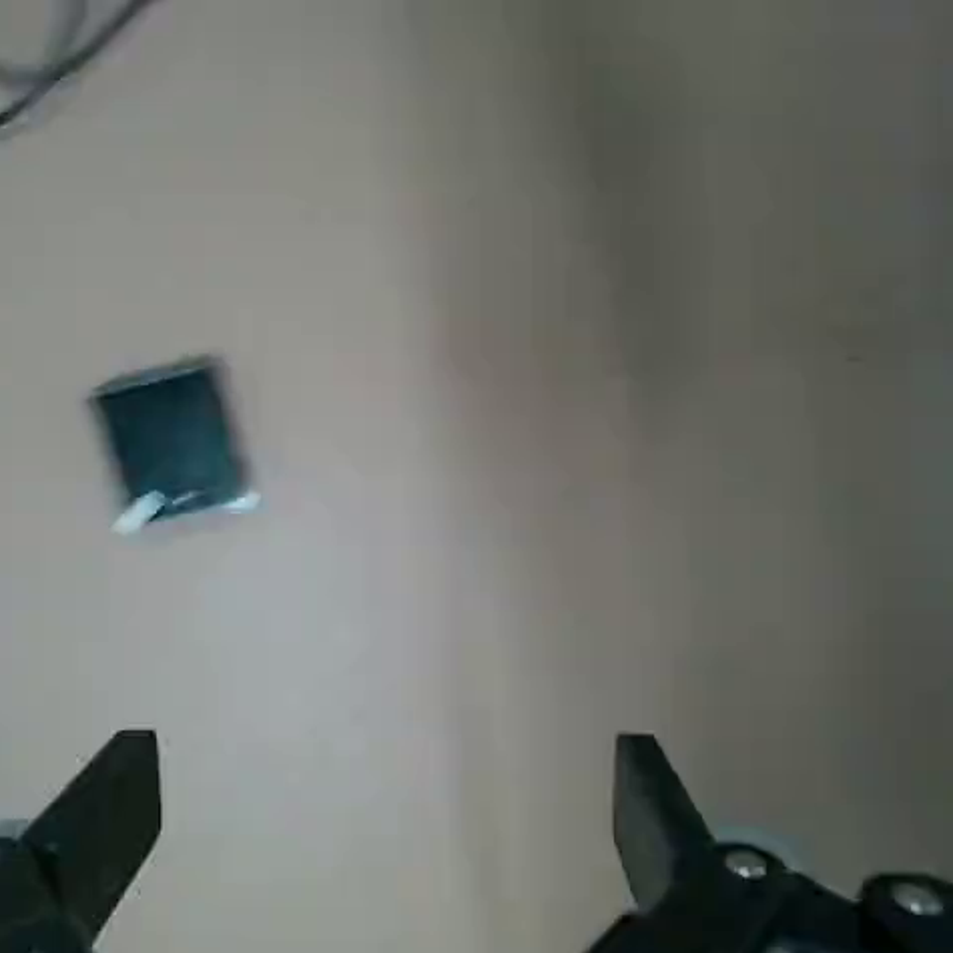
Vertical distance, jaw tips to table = 32 centimetres.
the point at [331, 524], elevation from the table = 0 centimetres.
